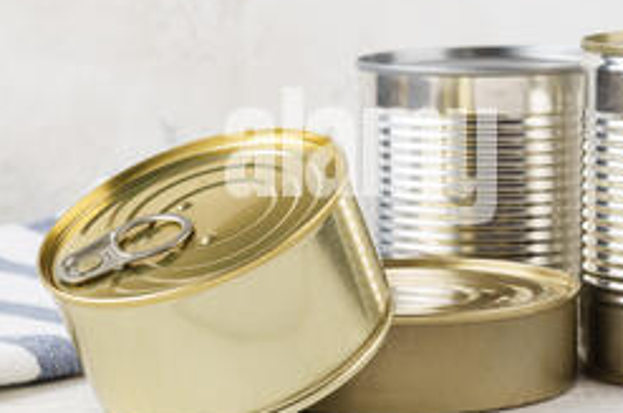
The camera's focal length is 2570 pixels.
1. What depth does the camera see the round can lid at (192, 217) at? (Unit: cm)
About 72.5 cm
2. What is the depth value of the gold tin can at (220, 285)? (Unit: cm)
About 67.6 cm
3. What's the depth to the surface at (505, 157)? (Unit: cm)
About 77.2 cm
4. Looking at this photo, what's the depth of the metal pull ring at (117, 253)? (Unit: cm)
About 71.2 cm
5. Give me the depth of the surface at (523, 104). (Unit: cm)
About 77.0 cm
